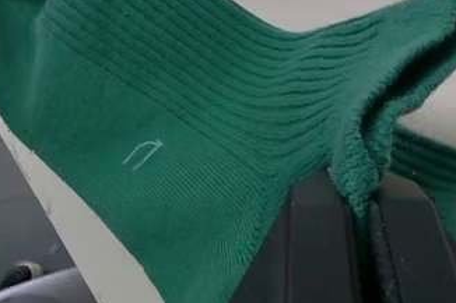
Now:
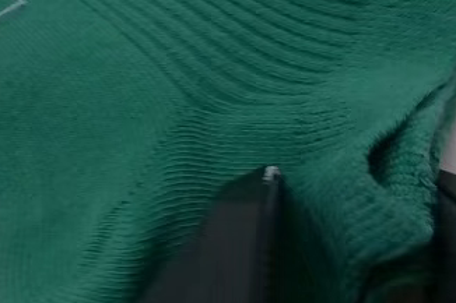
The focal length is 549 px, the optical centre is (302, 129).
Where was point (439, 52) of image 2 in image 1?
out of view
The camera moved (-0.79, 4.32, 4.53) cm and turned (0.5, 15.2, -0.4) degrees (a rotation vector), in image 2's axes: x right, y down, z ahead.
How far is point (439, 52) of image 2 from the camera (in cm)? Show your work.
Match in image 1: out of view, so can't triangulate
Depth ≈ 10.4 cm
